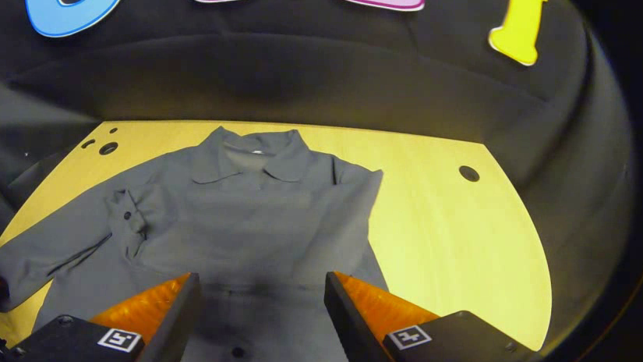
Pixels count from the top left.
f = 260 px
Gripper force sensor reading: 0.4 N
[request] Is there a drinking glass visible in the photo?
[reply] No, there is no drinking glass visible in the photo.
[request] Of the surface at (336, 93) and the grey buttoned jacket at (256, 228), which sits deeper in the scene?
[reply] the surface at (336, 93)
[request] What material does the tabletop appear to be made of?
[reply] The tabletop appears to be made of light-coloured wood or a wood-like laminate.
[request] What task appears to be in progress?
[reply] A collared garment appears to be being arranged or folded on a table.
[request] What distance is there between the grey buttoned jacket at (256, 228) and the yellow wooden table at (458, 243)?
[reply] about 33.1 cm
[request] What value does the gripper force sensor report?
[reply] 0.4 N
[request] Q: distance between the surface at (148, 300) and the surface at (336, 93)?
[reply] about 48.7 cm
